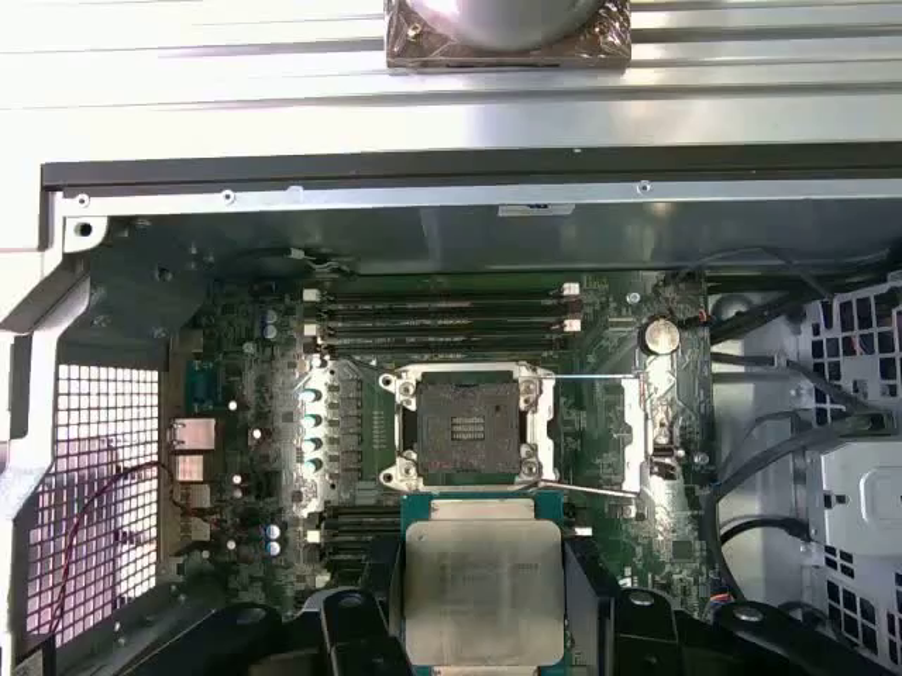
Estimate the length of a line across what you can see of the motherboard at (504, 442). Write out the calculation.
Physical size ≈ 30.1 cm
Endpoints: (172, 444), (710, 442)
Apparent size = √((710 − 172)² + (444 − 442)²) = 538 px
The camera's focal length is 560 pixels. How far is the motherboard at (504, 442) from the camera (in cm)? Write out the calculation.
Depth = focal length × physical size ÷ apparent size = 560 × 30.1 ÷ 538 = 31.3 cm
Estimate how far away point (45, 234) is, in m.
0.188
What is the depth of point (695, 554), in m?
0.318
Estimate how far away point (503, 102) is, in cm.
36.0
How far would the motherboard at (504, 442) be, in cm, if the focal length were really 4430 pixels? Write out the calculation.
Depth = focal length × physical size ÷ apparent size = 4430 × 30.1 ÷ 538 = 247.8 cm
